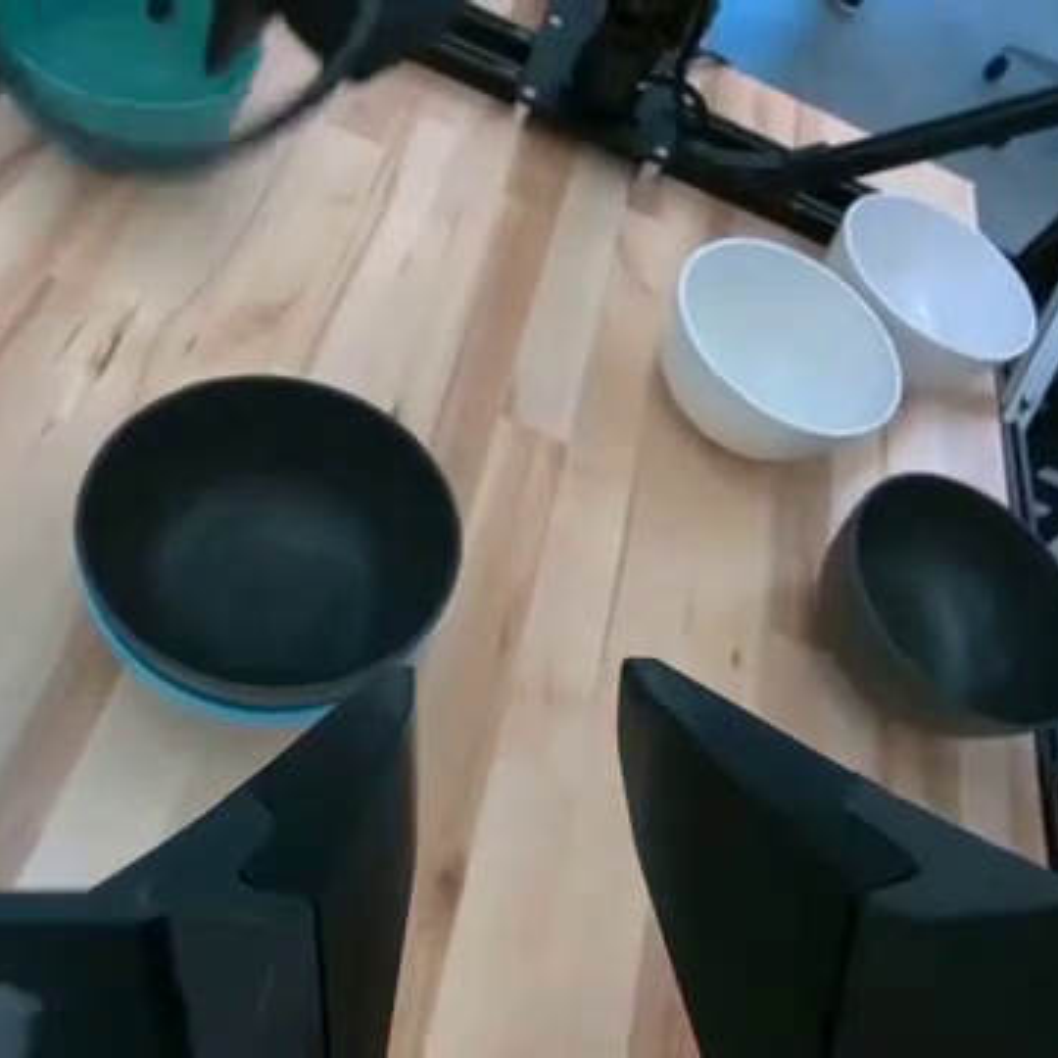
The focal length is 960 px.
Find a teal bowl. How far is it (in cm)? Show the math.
Location: (101, 72)
Edges: (1, 85), (251, 85)
Size in the image = 251 - 1 = 250 px
Actual size ~ 13.8 cm
Depth = focal length * actual size / size in the image = 960 * 13.8 / 250 = 53.0 cm
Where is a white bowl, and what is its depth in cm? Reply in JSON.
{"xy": [780, 365], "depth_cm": 61.8}
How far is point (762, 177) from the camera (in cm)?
72.5
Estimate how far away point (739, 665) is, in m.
0.53
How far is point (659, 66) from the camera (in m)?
0.70
